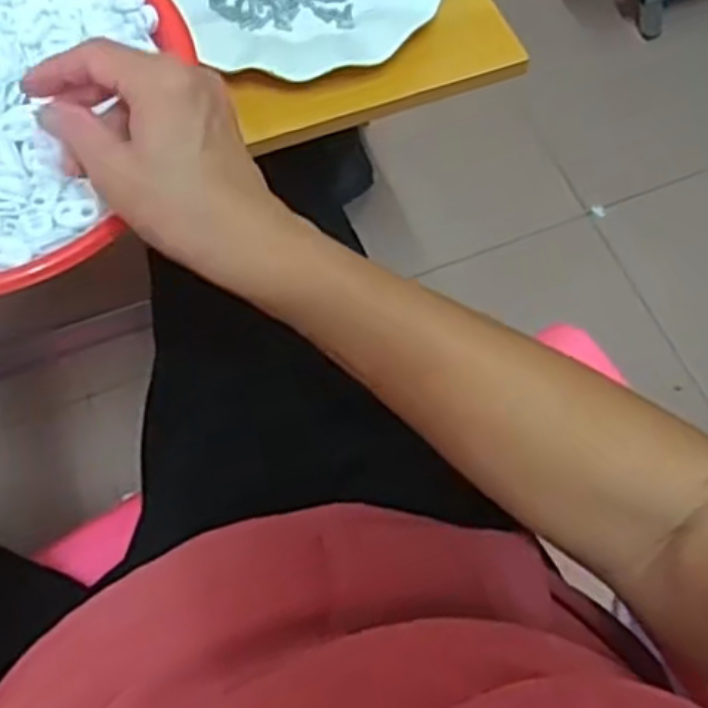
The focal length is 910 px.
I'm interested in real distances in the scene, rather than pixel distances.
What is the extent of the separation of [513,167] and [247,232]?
67.7 cm

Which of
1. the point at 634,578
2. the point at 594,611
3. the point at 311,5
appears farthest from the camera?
the point at 311,5

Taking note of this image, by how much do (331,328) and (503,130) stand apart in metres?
0.68

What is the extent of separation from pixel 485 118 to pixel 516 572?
2.239ft

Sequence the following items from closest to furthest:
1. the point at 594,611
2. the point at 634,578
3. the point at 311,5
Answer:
the point at 634,578 → the point at 594,611 → the point at 311,5

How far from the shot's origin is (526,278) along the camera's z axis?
98.4cm

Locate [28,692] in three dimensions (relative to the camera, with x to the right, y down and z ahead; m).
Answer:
(-0.124, 0.125, 0.373)

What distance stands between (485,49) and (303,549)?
0.988ft

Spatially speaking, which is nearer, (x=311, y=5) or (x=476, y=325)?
(x=476, y=325)

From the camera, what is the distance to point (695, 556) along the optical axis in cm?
34.2

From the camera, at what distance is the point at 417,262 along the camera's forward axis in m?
0.98

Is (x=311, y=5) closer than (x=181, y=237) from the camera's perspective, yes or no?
No

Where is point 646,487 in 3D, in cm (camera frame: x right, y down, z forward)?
(10.9, 4.7, 35.4)

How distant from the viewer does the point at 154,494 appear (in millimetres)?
541

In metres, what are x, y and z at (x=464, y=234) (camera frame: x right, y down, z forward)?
(0.120, -0.134, 0.981)

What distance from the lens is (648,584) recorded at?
14.31 inches

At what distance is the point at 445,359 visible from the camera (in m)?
0.37

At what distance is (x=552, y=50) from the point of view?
3.803ft

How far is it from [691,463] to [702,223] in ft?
2.42

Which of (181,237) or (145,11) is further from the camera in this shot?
(145,11)

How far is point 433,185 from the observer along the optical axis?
38.54 inches

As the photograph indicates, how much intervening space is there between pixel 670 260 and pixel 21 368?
2.255ft

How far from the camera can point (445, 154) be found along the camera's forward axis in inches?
38.48
